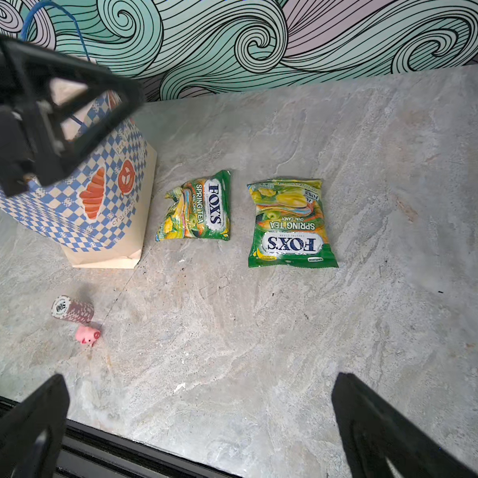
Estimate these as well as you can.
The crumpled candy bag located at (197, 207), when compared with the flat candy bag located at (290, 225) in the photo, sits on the left.
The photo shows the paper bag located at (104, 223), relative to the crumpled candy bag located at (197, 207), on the left.
